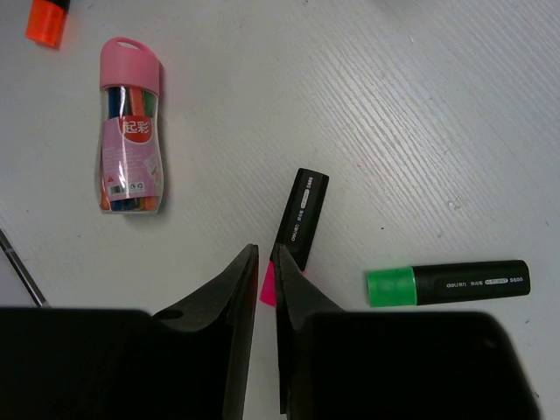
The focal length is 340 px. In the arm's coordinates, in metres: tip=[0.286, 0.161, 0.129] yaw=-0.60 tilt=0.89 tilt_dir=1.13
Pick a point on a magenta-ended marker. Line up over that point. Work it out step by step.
Magenta-ended marker: pixel (300, 219)
Spot straight below the gripper: (299, 236)
Error right in the picture: about 0.000 m
Error up in the picture: about 0.012 m
Picture right, in the arm's axes = (cos(yaw), sin(yaw)) = (cos(-0.60), sin(-0.60)) = (0.825, -0.565)
Picture up, in the arm's axes = (-sin(yaw), cos(yaw)) = (0.565, 0.825)
Move = error right * picture right + error up * picture up = 0.000 * (0.825, -0.565) + 0.012 * (0.565, 0.825) = (0.007, 0.010) m
Target = tip + move = (0.286, 0.161) + (0.007, 0.010) = (0.293, 0.171) m
Distance to move = sqrt(0.007^2 + 0.010^2) = 0.012 m
Lined up before the move (within 0.02 m)? 0.012 < 0.02, so yes
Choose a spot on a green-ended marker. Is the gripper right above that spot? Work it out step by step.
Green-ended marker: pixel (424, 284)
Spot straight below the gripper: (299, 236)
Error right in the picture: about 0.087 m
Error up in the picture: about -0.031 m
Picture right, in the arm's axes = (cos(yaw), sin(yaw)) = (cos(-0.60), sin(-0.60)) = (0.825, -0.565)
Picture up, in the arm's axes = (-sin(yaw), cos(yaw)) = (0.565, 0.825)
Move = error right * picture right + error up * picture up = 0.087 * (0.825, -0.565) + (-0.031) * (0.565, 0.825) = (0.054, -0.075) m
Target = tip + move = (0.286, 0.161) + (0.054, -0.075) = (0.340, 0.086) m
Distance to move = sqrt(0.054^2 + (-0.075)^2) = 0.092 m
Lined up (within 0.02 m)? 0.092 >= 0.02, so no
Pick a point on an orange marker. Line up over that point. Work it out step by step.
Orange marker: pixel (47, 15)
Spot straight below the gripper: (299, 236)
Error right in the picture: about -0.215 m
Error up in the picture: about 0.182 m
Picture right, in the arm's axes = (cos(yaw), sin(yaw)) = (cos(-0.60), sin(-0.60)) = (0.825, -0.565)
Picture up, in the arm's axes = (-sin(yaw), cos(yaw)) = (0.565, 0.825)
Move = error right * picture right + error up * picture up = -0.215 * (0.825, -0.565) + 0.182 * (0.565, 0.825) = (-0.075, 0.272) m
Target = tip + move = (0.286, 0.161) + (-0.075, 0.272) = (0.211, 0.433) m
Distance to move = sqrt((-0.075)^2 + 0.272^2) = 0.282 m
Lined up before the move (within 0.02 m)? 0.282 >= 0.02, so no
